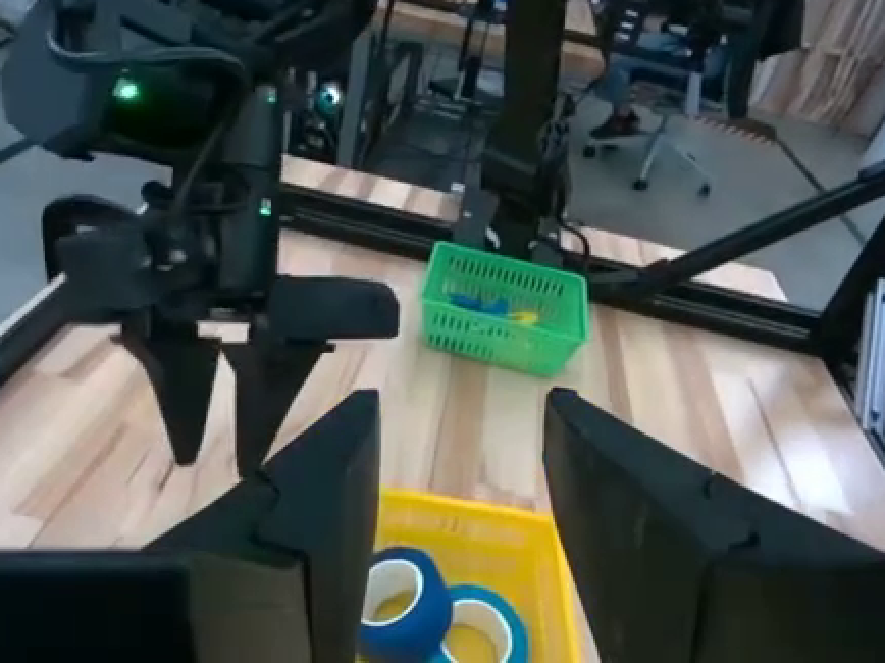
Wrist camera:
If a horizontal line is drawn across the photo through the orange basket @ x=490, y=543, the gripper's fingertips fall above it.
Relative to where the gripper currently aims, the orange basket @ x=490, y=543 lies 4 centimetres to the right and 23 centimetres down.
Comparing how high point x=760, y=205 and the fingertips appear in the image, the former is higher.
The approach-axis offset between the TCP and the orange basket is 24 centimetres.
